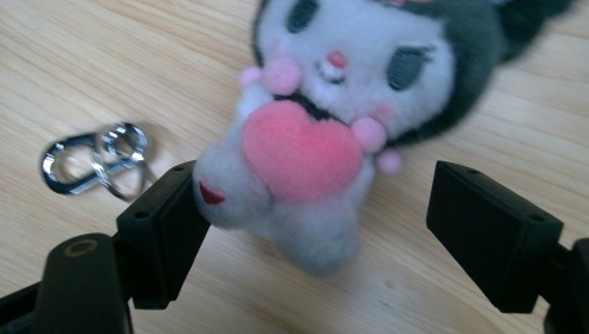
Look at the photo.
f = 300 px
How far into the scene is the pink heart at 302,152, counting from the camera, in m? around 0.079 meters
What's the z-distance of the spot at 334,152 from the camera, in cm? around 7.7 centimeters
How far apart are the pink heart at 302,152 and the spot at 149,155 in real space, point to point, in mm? around 81 millimeters
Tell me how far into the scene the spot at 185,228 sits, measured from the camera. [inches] around 3.1 inches
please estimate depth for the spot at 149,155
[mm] around 128 millimeters
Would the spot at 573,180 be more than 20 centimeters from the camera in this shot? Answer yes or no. no
